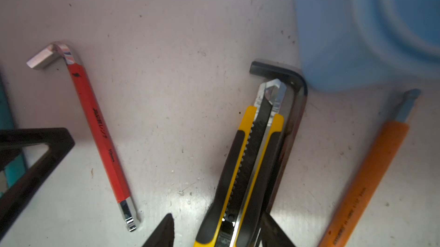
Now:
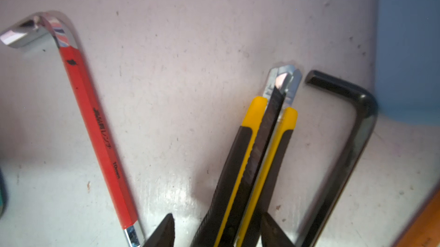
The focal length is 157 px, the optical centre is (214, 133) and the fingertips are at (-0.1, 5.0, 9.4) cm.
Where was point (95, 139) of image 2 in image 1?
[95, 132]
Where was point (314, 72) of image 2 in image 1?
[253, 61]
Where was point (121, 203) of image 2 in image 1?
[116, 182]
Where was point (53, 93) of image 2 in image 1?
[64, 100]
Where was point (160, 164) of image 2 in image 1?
[145, 148]
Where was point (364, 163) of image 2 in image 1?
[306, 131]
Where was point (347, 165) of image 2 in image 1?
[288, 134]
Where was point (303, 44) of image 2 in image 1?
[246, 41]
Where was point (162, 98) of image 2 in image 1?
[144, 95]
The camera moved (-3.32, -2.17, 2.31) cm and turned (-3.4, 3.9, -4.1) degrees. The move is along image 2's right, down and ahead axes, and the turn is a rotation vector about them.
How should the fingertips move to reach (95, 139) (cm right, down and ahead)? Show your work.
In image 1: (95, 132)
Lens distortion: small
With the camera's turn undone = (95, 132) rotated by (3.4, -3.9, 4.1) degrees = (77, 113)
Shift in y = 113 − 139 = -26 px
Pixels from centre = 113 − 133 = -20 px
Depth = (focal length × move down − pixels from centre × move ahead) / shift = (157 × (-2.17) − (-20) × 2.31) / (-26) = (-340.69 − (-46.2)) / (-26) = -294.49 / (-26) = 11.3 cm
Right of the camera = (x − centre x) × depth / focal length = (95 − 214) × 11.3 / 157 = -8.6 cm
Down from the camera = (y − centre y) × depth / focal length = (139 − 133) × 11.3 / 157 = 0.4 cm
Offset = (right, down, depth) − fingertips = (-8.6, 0.4, 11.3) − (-0.1, 5.0, 9.4) = (-8.5, -4.6, 1.9) cm
Between the fingers? no
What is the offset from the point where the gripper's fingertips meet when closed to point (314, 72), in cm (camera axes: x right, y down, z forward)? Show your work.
In image 1: (253, 61)
Lens distortion: small
With the camera's turn undone = (253, 61) rotated by (3.4, -3.9, 4.1) degrees = (248, 53)
Shift in x = 248 − 314 = -66 px
Pixels from centre = 248 − 214 = 34 px
Depth = (focal length × move right − pixels from centre × move ahead) / shift = (157 × (-3.32) − 34 × 2.31) / (-66) = (-521.24 − 78.54) / (-66) = -599.78 / (-66) = 9.1 cm
Right of the camera ≈ 5.8 cm
Down from the camera ≈ -3.3 cm
Offset = (right, down, depth) − fingertips = (5.8, -3.3, 9.1) − (-0.1, 5.0, 9.4) = (5.9, -8.3, -0.3) cm
Between the fingers? no
